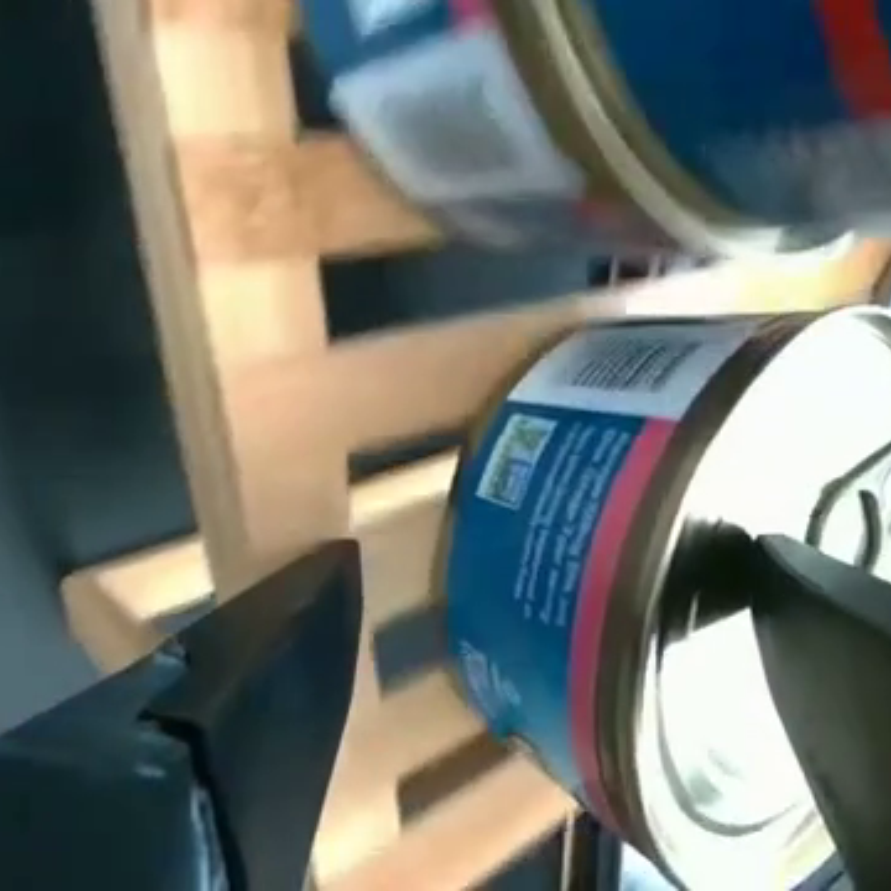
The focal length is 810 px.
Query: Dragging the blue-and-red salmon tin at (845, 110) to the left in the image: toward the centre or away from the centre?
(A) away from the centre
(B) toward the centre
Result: B
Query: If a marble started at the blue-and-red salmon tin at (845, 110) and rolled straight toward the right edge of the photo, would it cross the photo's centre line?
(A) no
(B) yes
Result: A
